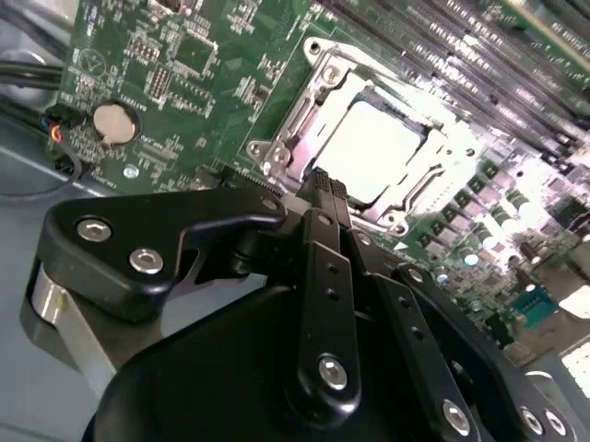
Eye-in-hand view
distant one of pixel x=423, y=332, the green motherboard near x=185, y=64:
The green motherboard near x=185, y=64
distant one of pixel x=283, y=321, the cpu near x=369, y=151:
The cpu near x=369, y=151
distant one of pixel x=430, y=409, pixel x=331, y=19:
Pixel x=331, y=19
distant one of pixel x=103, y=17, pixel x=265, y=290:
Pixel x=103, y=17
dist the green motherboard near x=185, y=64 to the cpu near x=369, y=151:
9.5 cm
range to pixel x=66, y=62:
16.9 cm
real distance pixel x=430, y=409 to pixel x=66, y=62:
19.8 cm
